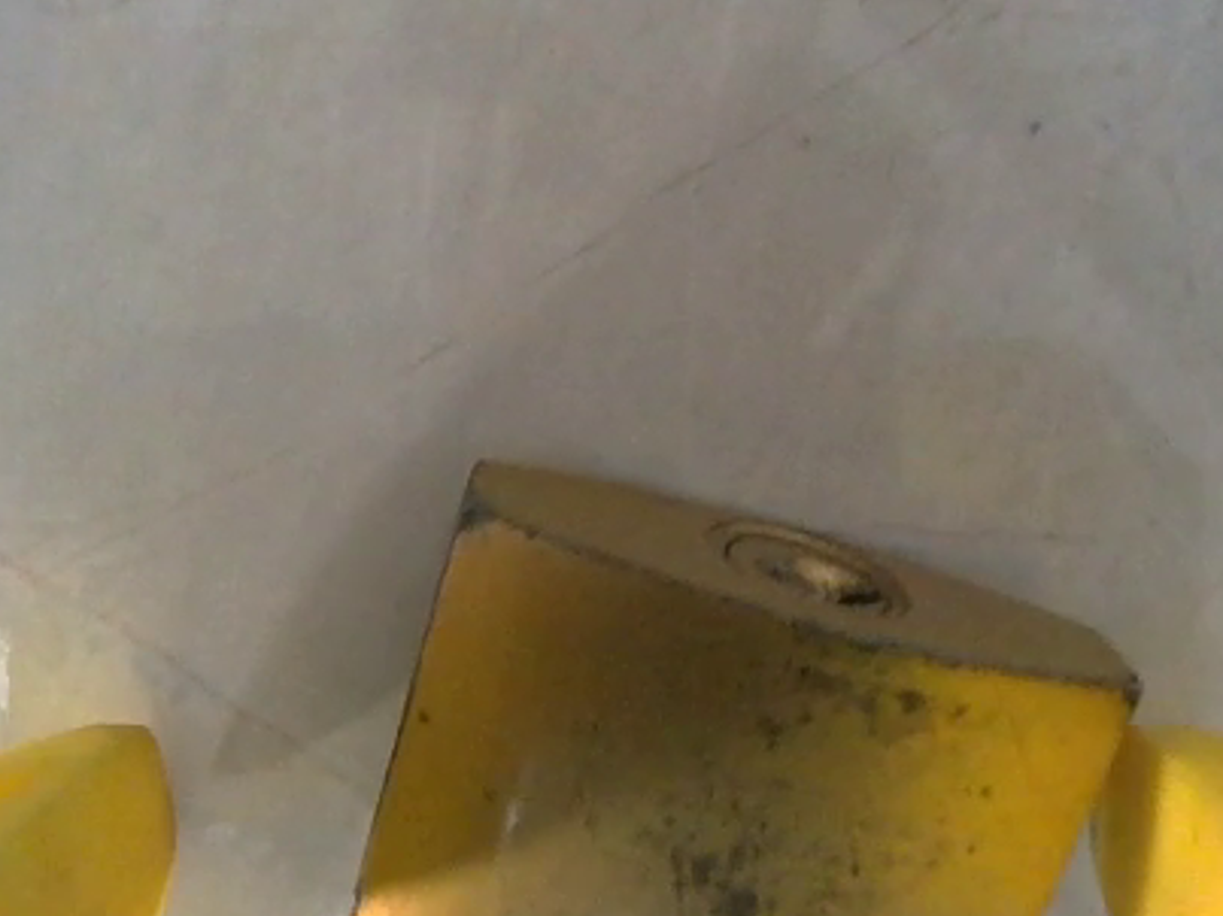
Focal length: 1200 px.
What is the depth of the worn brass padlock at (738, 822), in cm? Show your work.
Actual span ~ 4.7 cm
Endpoints: (403, 727), (1042, 909)
Apparent span = sqrt((1042 - 403)**2 + (909 - 727)**2) = 664 px
Distance from the camera = focal length * actual span / apparent span = 1200 * 4.7 / 664 = 8.5 cm
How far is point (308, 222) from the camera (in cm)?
8.7
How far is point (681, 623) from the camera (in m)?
0.077
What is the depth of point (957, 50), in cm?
8.5
